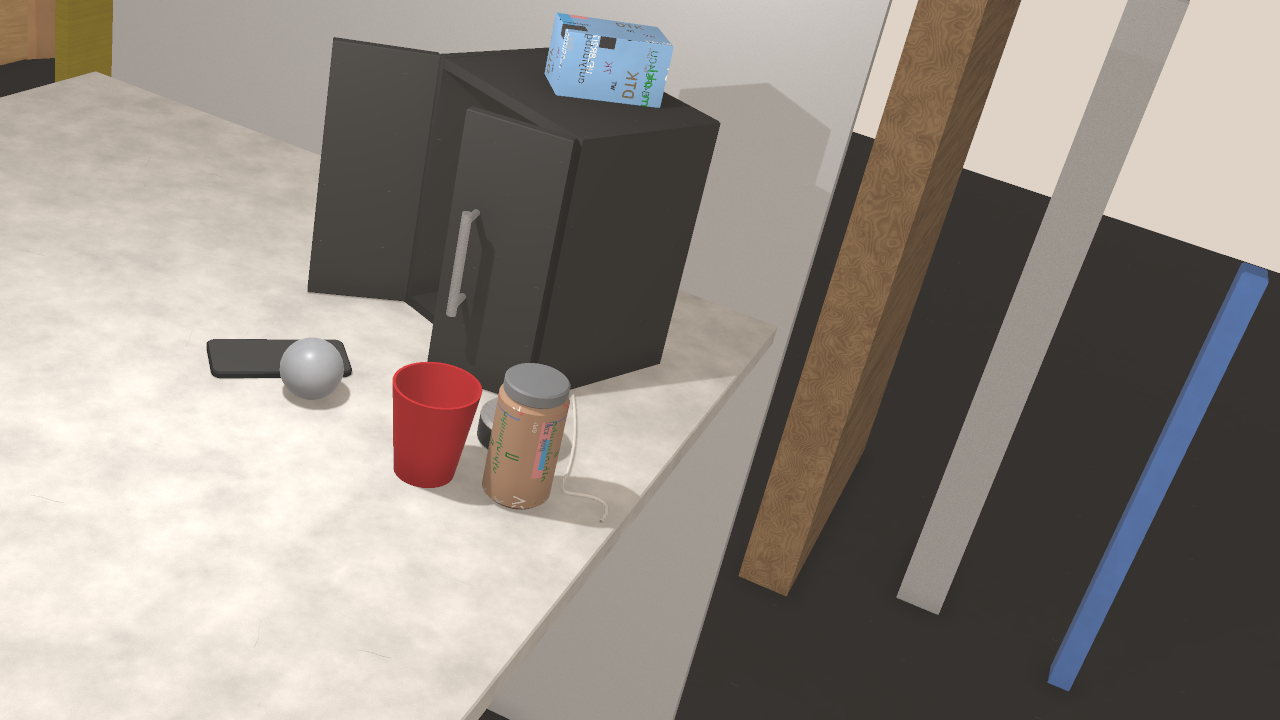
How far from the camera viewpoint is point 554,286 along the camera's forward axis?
57.81 inches

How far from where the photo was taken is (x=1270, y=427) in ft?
13.568

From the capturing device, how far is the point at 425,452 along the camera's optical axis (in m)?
1.323

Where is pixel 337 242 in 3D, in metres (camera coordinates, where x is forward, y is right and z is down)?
(1.619, -0.365, -0.142)

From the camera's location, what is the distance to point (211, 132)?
6.597 feet

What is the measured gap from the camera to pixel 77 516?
1204 millimetres

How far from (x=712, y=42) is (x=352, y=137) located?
510 mm

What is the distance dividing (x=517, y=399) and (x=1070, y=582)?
2.236 m

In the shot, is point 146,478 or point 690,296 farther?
point 690,296

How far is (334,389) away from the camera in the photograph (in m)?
1.435

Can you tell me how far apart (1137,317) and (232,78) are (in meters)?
3.528

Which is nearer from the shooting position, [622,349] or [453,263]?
[453,263]

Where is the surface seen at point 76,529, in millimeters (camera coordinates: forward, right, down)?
(1189, -499, 150)

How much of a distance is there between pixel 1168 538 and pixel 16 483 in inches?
115.79

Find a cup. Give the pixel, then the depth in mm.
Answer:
(430, 428), 1305 mm

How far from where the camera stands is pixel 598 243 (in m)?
1.484

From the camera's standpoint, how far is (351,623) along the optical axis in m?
1.159

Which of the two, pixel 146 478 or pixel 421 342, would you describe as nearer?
pixel 146 478
